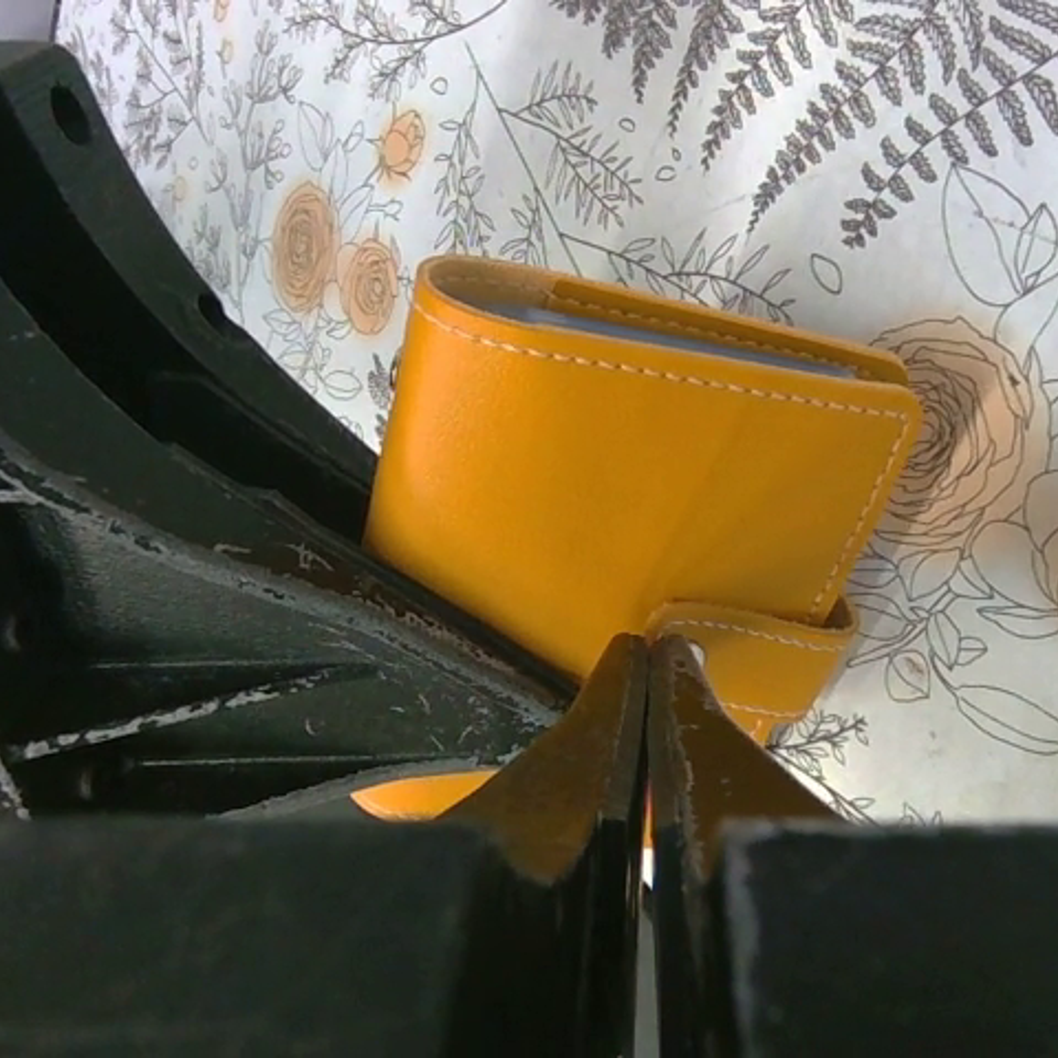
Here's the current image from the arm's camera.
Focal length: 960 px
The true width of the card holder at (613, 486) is 7.2 cm.
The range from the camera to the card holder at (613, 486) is 13.4 cm.
